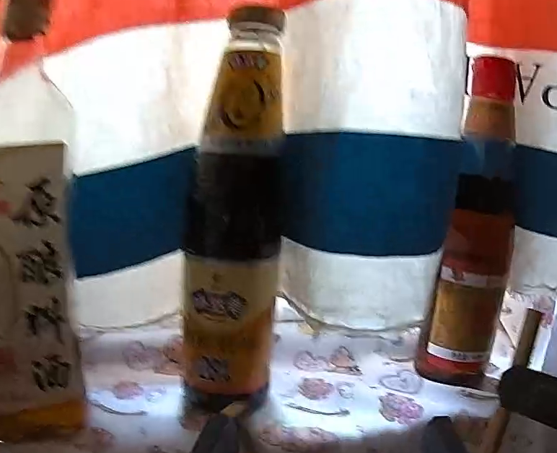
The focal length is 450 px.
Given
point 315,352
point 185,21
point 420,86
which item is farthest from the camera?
point 315,352

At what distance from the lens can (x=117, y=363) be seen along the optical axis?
11.92 inches

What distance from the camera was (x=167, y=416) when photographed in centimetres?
24.7

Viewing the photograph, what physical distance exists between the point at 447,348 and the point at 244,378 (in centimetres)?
15.6

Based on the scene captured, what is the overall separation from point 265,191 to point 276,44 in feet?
0.280

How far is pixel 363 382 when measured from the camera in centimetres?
30.6

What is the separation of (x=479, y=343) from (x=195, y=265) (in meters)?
0.214

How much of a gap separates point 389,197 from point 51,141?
0.171m

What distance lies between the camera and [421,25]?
0.675ft

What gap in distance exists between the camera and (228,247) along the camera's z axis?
241mm

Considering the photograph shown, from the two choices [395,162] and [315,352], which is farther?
[315,352]

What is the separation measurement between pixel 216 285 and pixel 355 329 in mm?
80

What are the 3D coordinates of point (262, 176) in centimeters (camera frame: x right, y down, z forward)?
(-0.9, -2.7, 24.1)

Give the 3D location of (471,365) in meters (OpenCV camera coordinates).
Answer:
(0.147, 0.102, 0.302)

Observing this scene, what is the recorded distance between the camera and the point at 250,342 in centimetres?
25.0

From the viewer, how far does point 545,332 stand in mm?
328

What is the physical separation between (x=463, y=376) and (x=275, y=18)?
281mm

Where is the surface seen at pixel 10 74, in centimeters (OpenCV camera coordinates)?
(-13.9, -8.5, 19.2)

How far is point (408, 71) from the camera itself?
0.211m

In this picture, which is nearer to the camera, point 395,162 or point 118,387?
point 395,162

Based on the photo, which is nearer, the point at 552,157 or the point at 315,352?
the point at 552,157

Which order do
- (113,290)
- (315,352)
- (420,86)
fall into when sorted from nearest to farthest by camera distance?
(420,86) → (113,290) → (315,352)

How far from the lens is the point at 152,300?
0.902ft
